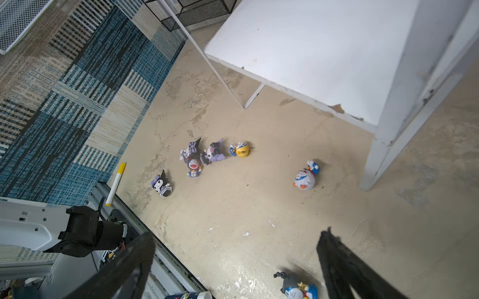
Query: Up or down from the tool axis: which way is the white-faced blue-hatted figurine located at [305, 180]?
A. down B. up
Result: A
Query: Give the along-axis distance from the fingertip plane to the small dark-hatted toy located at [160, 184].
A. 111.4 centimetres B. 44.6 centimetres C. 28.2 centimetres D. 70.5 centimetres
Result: C
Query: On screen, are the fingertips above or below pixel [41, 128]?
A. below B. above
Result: A
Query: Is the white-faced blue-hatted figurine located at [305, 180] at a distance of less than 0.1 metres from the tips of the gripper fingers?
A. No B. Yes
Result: A
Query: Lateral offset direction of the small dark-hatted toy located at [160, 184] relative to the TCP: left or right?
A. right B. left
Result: B
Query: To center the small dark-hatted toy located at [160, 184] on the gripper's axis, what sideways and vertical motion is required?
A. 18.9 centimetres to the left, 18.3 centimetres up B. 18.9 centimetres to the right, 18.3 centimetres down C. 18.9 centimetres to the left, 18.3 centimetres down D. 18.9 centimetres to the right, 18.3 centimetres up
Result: C
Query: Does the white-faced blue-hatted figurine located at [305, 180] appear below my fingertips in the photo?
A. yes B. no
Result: B
